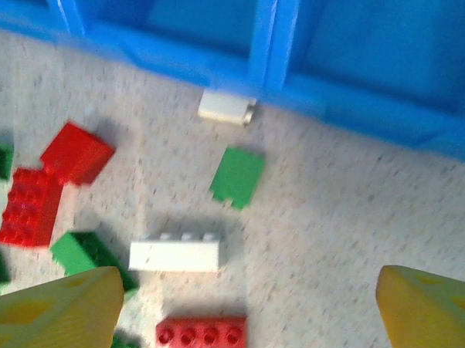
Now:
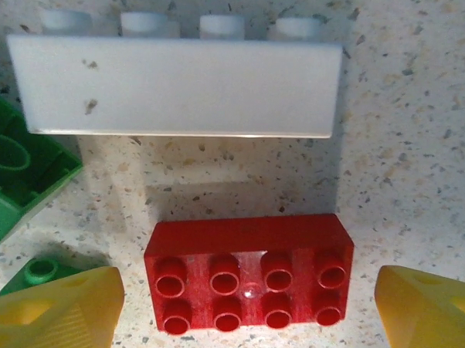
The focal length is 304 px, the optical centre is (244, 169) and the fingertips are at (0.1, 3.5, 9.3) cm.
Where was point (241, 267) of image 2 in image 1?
[195, 333]
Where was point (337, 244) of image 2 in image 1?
[237, 323]
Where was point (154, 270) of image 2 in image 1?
[158, 333]
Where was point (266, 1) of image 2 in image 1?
[211, 226]
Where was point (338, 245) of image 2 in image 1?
[238, 324]
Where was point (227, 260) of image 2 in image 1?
[190, 330]
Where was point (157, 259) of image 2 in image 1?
[160, 329]
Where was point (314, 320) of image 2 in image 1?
out of view
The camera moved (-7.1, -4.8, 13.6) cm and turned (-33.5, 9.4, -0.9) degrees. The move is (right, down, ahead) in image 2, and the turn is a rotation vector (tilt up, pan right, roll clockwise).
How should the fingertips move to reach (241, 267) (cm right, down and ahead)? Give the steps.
Same point in image 1: (195, 333)
Lens distortion: small
With the camera's turn undone = (195, 333) rotated by (33.5, -9.4, 0.9) degrees = (149, 142)
Disparity in y = 142 − 267 = -125 px
Pixels from centre = 142 − 169 = -27 px
Depth = (focal length × move down − pixels from centre × move ahead) / disparity = (304 × (-4.8) − (-27) × 13.6) / (-125) = (-1459.2 − (-367.2)) / (-125) = -1092 / (-125) = 8.7 cm
Right of the camera = (x − centre x) × depth / focal length = (241 − 244) × 8.7 / 304 = -0.1 cm
Down from the camera = (y − centre y) × depth / focal length = (267 − 169) × 8.7 / 304 = 2.8 cm
From the fingertips = (right, down, depth) − fingertips = (-0.1, 2.8, 8.7) − (0.1, 3.5, 9.3) = (-0.2, -0.7, -0.6) cm
If I closed now, would that point be between the fingertips? yes
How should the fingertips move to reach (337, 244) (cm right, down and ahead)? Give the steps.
Same point in image 1: (237, 323)
Lens distortion: small
With the camera's turn undone = (237, 323) rotated by (33.5, -9.4, 0.9) degrees = (188, 134)
Disparity in x = 188 − 337 = -149 px
Pixels from centre = 188 − 244 = -56 px
Depth = (focal length × move right − pixels from centre × move ahead) / disparity = (304 × (-7.1) − (-56) × 13.6) / (-149) = (-2158.4 − (-761.6)) / (-149) = -1396.8 / (-149) = 9.4 cm
Right of the camera = (x − centre x) × depth / focal length = (337 − 244) × 9.4 / 304 = 2.9 cm
Down from the camera = (y − centre y) × depth / focal length = (244 − 169) × 9.4 / 304 = 2.3 cm
From the fingertips = (right, down, depth) − fingertips = (2.9, 2.3, 9.4) − (0.1, 3.5, 9.3) = (2.8, -1.2, 0.1) cm
If I closed now, would that point be between the fingertips? maybe
